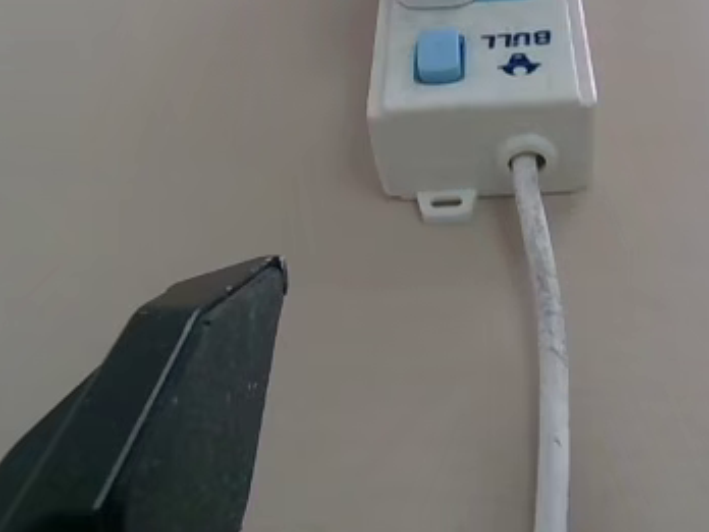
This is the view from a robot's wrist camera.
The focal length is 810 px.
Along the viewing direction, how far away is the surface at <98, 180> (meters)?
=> approx. 0.246 m
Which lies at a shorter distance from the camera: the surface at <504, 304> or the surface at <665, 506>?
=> the surface at <665, 506>
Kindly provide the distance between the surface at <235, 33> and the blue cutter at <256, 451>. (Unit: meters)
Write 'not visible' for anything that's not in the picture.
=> not visible
